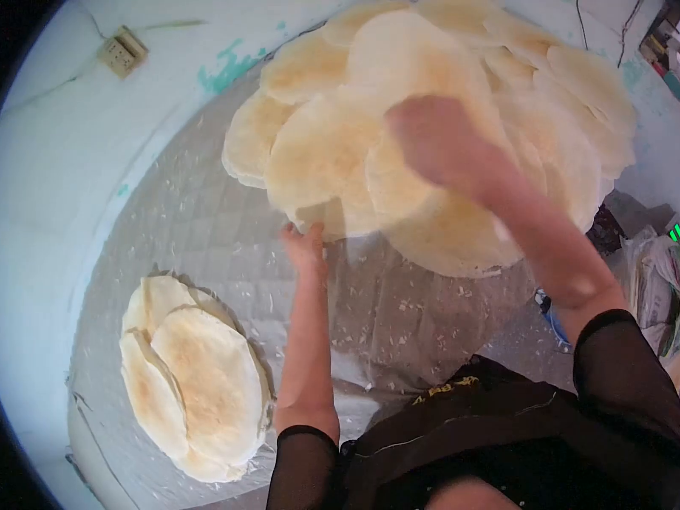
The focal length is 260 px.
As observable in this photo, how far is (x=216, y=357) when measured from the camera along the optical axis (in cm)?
48.0

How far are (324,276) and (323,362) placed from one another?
0.406ft

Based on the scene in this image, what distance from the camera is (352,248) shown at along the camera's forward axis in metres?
0.478

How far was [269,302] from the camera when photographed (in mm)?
506

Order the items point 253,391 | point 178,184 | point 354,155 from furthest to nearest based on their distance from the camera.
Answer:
point 178,184 → point 354,155 → point 253,391

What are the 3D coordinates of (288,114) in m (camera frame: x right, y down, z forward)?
(-0.131, -0.332, 0.553)

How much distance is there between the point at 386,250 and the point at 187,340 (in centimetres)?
47.8

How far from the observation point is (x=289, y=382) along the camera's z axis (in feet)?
0.995

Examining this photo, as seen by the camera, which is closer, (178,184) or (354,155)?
(354,155)

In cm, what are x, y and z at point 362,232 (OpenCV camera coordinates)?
(4.1, -4.2, 47.4)

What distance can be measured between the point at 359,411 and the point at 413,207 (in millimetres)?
393

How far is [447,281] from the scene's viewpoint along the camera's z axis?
0.431m

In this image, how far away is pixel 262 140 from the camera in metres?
0.558

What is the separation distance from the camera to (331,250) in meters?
0.488

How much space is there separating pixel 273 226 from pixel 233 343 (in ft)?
0.830

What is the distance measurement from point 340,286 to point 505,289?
0.304 metres

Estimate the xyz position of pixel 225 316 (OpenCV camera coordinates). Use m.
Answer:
(-0.248, 0.130, 0.511)

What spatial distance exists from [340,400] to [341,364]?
72mm

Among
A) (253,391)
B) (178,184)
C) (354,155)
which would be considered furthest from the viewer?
(178,184)

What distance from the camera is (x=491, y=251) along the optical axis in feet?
1.325

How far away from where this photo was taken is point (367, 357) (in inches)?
17.18
